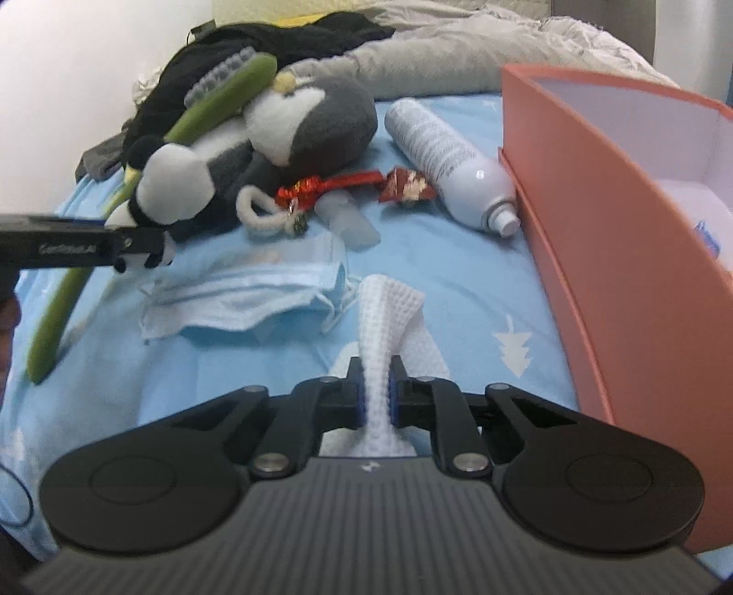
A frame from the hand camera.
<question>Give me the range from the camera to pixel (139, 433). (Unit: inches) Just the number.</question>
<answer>2.2</answer>
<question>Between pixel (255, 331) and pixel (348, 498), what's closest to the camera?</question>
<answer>pixel (348, 498)</answer>
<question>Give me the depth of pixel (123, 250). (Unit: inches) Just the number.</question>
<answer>6.7</answer>
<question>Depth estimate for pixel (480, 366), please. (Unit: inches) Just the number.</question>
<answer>7.3</answer>
